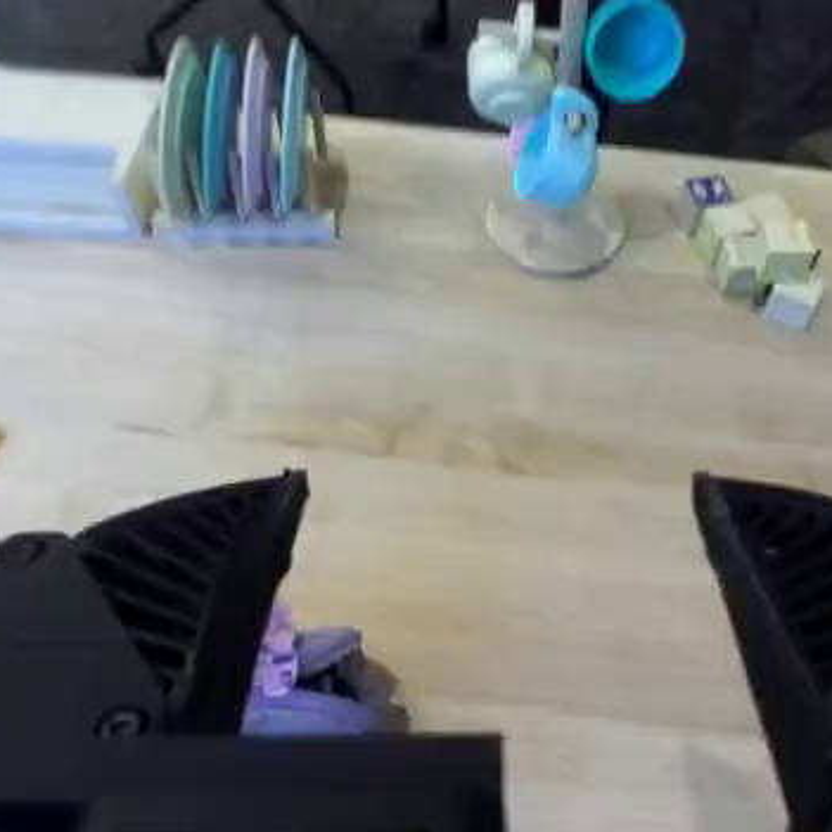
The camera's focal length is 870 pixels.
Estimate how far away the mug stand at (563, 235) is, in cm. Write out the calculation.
Physical size ~ 9.8 cm
Edges: (489, 235), (624, 235)
Size in the image = 624 - 489 = 135 px
Depth = focal length * physical size / size in the image = 870 * 9.8 / 135 = 63.2 cm
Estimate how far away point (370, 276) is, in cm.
60.5
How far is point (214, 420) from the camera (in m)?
0.53
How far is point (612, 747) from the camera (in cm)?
43.4
